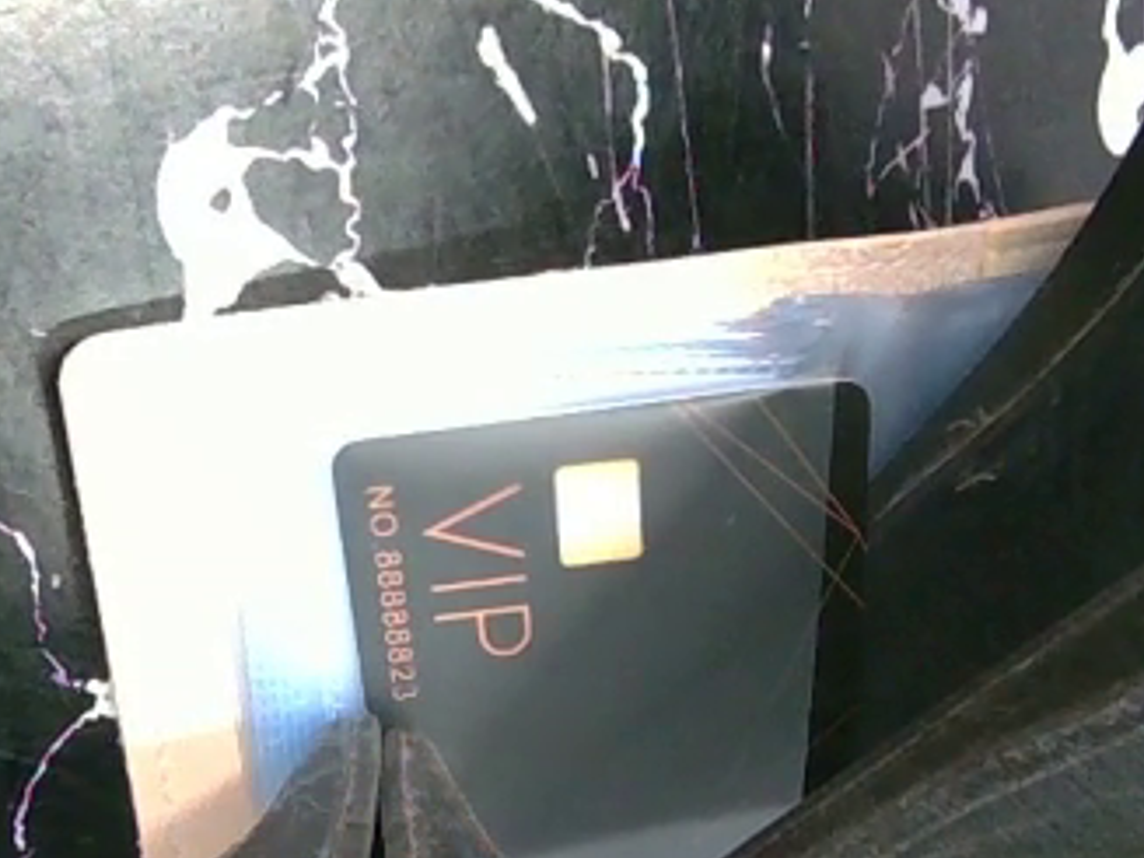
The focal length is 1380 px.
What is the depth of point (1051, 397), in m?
0.135
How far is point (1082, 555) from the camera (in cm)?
14.2
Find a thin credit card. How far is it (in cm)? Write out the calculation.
Pixel: (603, 600)
Endpoints: (370, 705), (858, 639)
Apparent span = sqrt((858 - 370)**2 + (705 - 639)**2) = 492 px
True span ~ 5.5 cm
Depth = focal length * true span / apparent span = 1380 * 5.5 / 492 = 15.4 cm
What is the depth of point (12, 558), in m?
0.137
